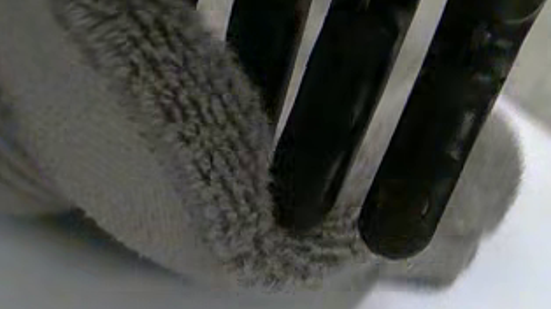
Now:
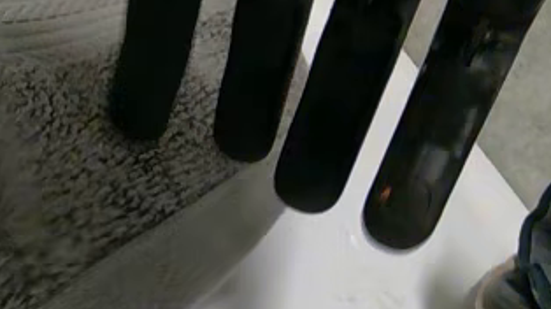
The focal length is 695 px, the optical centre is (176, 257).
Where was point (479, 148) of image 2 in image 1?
out of view
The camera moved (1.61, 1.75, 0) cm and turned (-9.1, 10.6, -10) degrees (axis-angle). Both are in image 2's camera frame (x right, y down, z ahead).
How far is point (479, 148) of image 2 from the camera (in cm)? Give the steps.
Same point in image 1: out of view, so can't triangulate
Depth ≈ 57.7 cm
